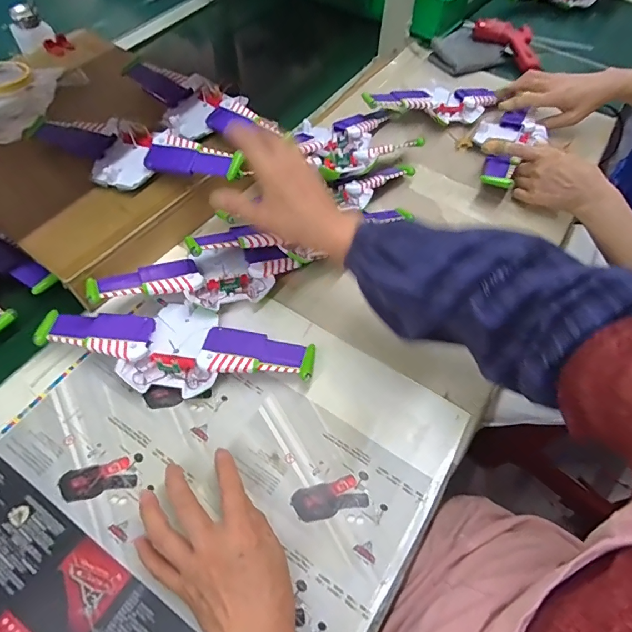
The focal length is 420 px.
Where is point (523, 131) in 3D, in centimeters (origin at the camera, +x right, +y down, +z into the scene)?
(33.0, -29.2, 66.8)

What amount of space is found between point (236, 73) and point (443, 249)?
90.3cm

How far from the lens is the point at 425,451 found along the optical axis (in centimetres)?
42.3

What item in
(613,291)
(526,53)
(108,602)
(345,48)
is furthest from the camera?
(345,48)

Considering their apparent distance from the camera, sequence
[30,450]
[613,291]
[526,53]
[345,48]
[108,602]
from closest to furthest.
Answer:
[613,291] → [108,602] → [30,450] → [526,53] → [345,48]

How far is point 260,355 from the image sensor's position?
1.462 ft

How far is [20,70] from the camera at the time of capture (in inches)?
25.12

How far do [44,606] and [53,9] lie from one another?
1541 millimetres

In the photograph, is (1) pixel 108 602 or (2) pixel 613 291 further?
(1) pixel 108 602

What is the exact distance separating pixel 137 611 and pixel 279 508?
0.138 meters

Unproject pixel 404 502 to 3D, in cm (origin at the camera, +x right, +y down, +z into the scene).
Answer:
(8.3, 17.7, 39.9)

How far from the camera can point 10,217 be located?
0.503 meters

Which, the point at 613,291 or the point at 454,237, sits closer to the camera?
the point at 613,291

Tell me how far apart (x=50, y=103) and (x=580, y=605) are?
788 millimetres

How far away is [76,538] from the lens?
37.3 cm

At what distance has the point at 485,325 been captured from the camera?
341mm

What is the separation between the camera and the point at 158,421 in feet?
1.423

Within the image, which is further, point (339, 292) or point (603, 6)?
point (603, 6)

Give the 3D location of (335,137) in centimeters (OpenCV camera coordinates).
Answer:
(2.8, -26.1, 61.5)

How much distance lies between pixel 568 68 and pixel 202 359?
3.070 feet

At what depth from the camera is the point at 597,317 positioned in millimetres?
296

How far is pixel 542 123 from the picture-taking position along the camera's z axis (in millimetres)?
676

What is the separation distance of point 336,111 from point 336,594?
694 mm
